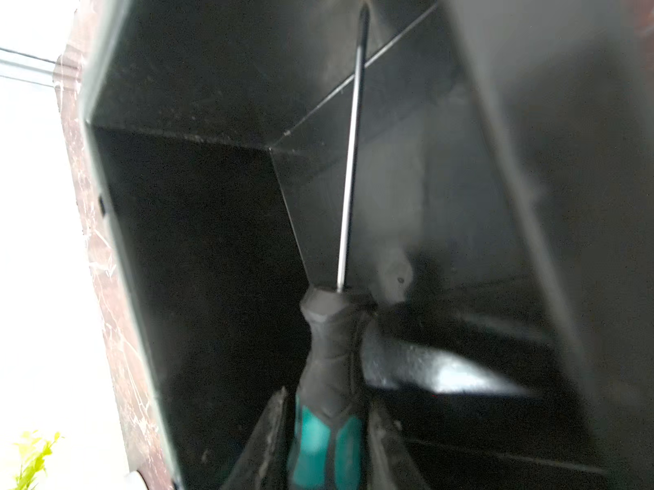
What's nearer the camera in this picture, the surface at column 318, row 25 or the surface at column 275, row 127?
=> the surface at column 318, row 25
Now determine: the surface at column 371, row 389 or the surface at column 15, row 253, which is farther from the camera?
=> the surface at column 15, row 253
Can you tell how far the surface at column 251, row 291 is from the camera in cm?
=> approx. 11.5 centimetres
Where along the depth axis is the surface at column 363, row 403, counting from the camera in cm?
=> approx. 7.6 centimetres
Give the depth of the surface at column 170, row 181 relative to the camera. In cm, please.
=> approx. 10.2 centimetres
